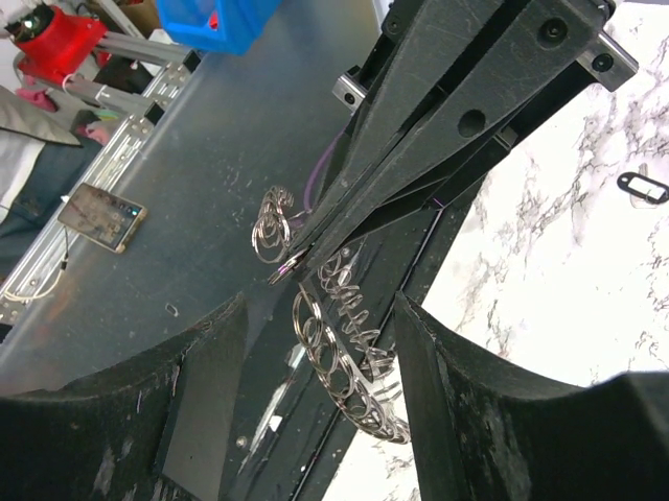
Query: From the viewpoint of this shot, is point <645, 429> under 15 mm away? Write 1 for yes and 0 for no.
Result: 0
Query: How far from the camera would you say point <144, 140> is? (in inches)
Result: Roughly 27.2 in
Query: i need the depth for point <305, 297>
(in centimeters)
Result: Roughly 16.1 cm
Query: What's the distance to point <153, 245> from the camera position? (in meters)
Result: Roughly 0.592 m
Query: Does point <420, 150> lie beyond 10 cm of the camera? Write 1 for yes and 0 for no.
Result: 1
